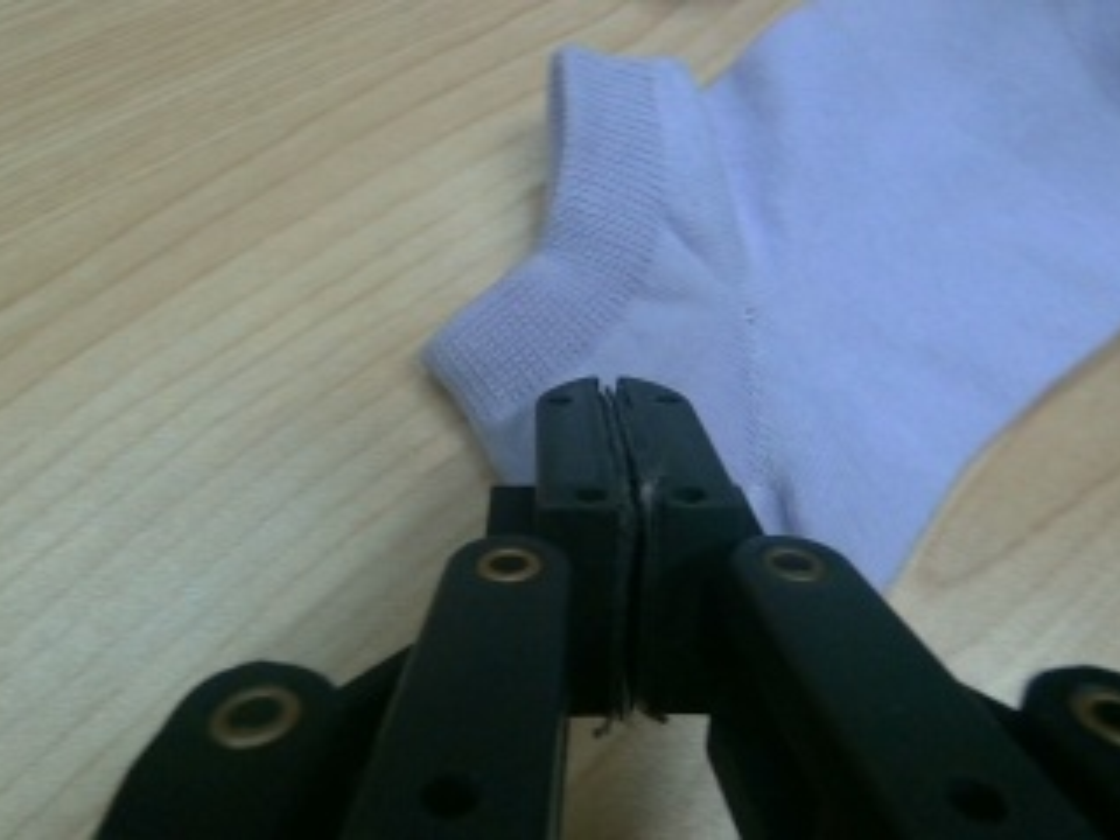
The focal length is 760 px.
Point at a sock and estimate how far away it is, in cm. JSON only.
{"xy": [862, 232], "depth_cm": 13.1}
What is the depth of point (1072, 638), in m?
0.110
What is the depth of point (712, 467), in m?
0.081
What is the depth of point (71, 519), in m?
0.107
